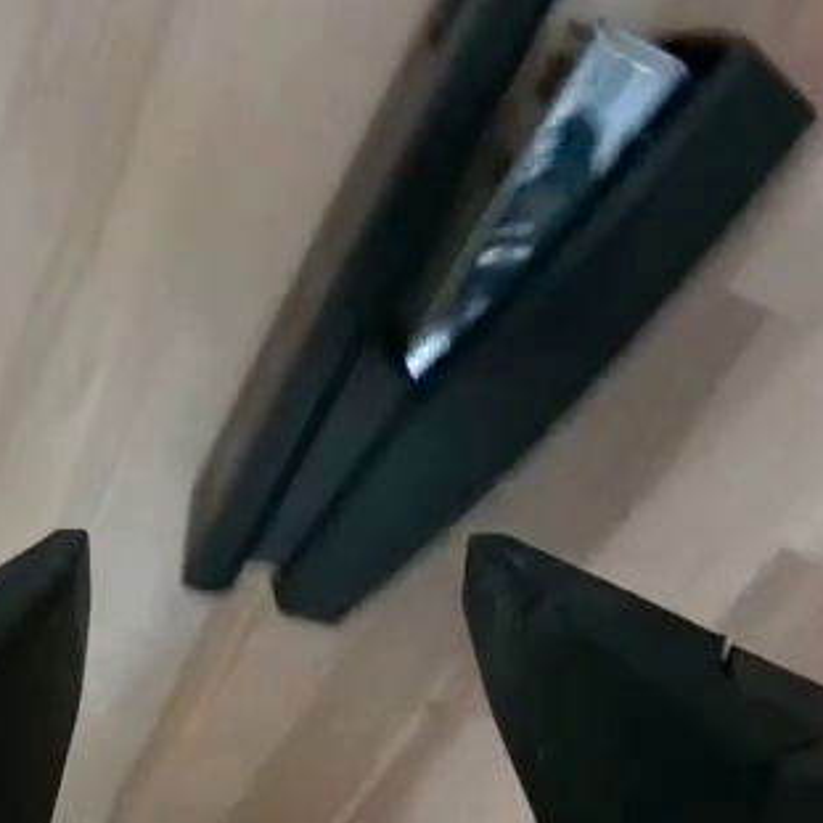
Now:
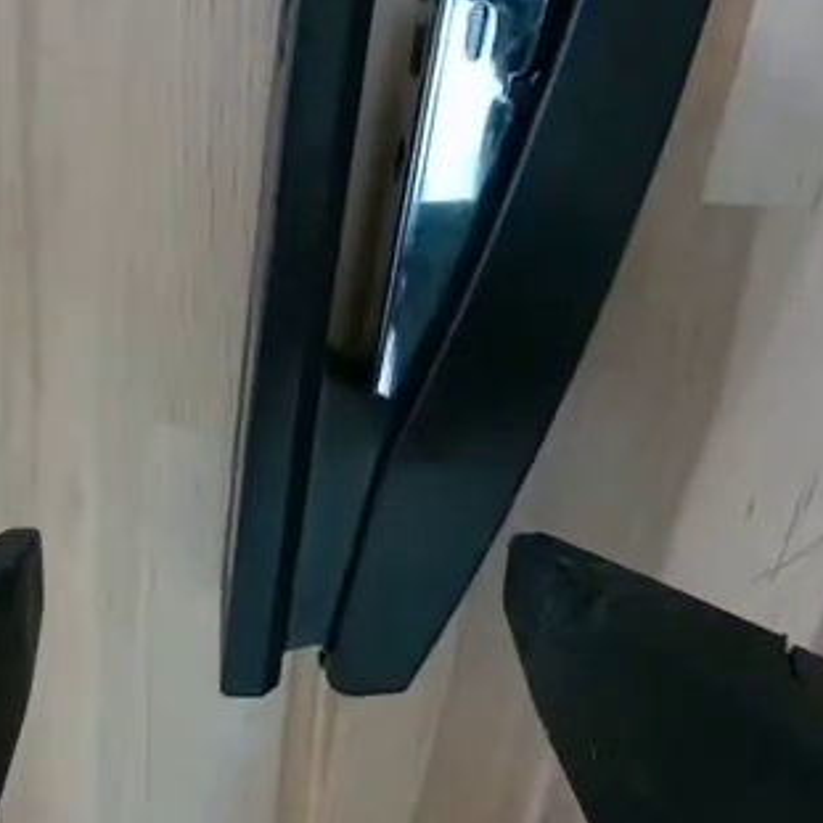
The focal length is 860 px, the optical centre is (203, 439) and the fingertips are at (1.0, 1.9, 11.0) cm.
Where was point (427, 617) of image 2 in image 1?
[372, 568]
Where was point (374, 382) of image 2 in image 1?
[405, 358]
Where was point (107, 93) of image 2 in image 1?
[253, 7]
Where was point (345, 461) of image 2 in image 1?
[358, 417]
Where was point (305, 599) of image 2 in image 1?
[282, 524]
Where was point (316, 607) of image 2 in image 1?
[287, 533]
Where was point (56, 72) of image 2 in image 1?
out of view
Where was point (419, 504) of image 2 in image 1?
[409, 471]
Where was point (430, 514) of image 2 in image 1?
[413, 482]
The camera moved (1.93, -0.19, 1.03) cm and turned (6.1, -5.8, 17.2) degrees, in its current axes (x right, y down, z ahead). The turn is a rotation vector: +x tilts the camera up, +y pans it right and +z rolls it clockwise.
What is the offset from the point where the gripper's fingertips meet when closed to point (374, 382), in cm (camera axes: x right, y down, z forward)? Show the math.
Match in image 1: (405, 358)
Lens distortion: small
Without the rotation = (405, 358) rotated by (-6.1, 5.8, -17.2) degrees = (476, 377)
Disparity in x = 476 - 374 = 102 px
Pixels from centre = 476 - 203 = 273 px
Depth = (focal length * move right - pixels from centre * move ahead) / disparity = (860 * 1.93 - 273 * 1.03) / 102 = (1659.8 - 281.19) / 102 = 1378.61 / 102 = 13.5 cm
Right of the camera = (x - centre x) * depth / focal length = (374 - 203) * 13.5 / 860 = 2.7 cm
Down from the camera = (y - centre y) * depth / focal length = (382 - 439) * 13.5 / 860 = -0.9 cm
Offset = (right, down, depth) - fingertips = (2.7, -0.9, 13.5) - (1.0, 1.9, 11.0) = (1.7, -2.8, 2.5) cm
Is that point where the fingertips would close? no
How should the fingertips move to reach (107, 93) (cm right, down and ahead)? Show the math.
Match in image 1: (253, 7)
Lens distortion: small
Without the rotation = (253, 7) rotated by (-6.1, 5.8, -17.2) degrees = (224, 105)
Disparity in x = 224 - 107 = 117 px
Pixels from centre = 224 - 203 = 21 px
Depth = (focal length * move right - pixels from centre * move ahead) / disparity = (860 * 1.93 - 21 * 1.03) / 117 = (1659.8 - 21.63) / 117 = 1638.17 / 117 = 14.0 cm
Right of the camera = (x - centre x) * depth / focal length = (107 - 203) * 14.0 / 860 = -1.6 cm
Down from the camera = (y - centre y) * depth / focal length = (93 - 439) * 14.0 / 860 = -5.6 cm
Offset = (right, down, depth) - fingertips = (-1.6, -5.6, 14.0) - (1.0, 1.9, 11.0) = (-2.6, -7.5, 3.0) cm
Is that point where the fingertips would close? no
